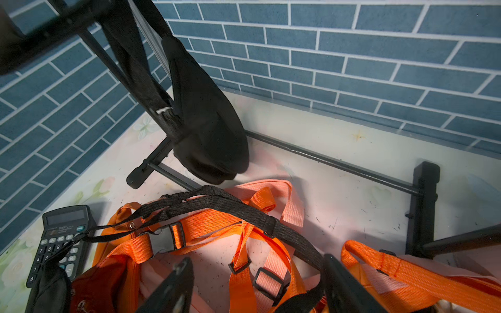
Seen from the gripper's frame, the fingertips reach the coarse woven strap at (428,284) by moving 21.9 cm to the right, 13.8 cm down and 7.2 cm forward.
